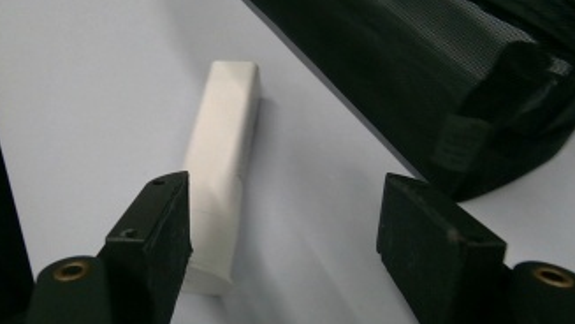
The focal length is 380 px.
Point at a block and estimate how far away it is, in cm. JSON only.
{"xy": [225, 171], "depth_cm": 12.8}
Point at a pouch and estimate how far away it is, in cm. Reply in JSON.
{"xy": [401, 66], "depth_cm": 11.8}
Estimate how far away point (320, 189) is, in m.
0.144
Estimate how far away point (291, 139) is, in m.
0.156
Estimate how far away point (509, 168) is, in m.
0.122
